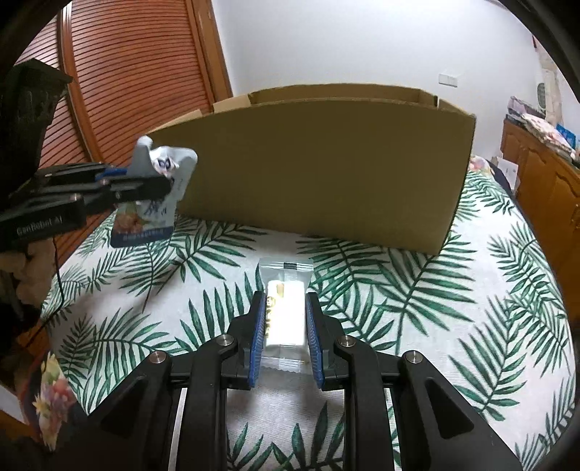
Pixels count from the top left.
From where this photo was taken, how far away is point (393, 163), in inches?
5.1 inches

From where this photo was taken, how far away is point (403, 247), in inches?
6.8 inches

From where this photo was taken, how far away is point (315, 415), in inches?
3.8 inches

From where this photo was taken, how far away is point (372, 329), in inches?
5.2 inches

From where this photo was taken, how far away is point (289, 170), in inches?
6.6 inches

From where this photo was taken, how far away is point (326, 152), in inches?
5.7 inches

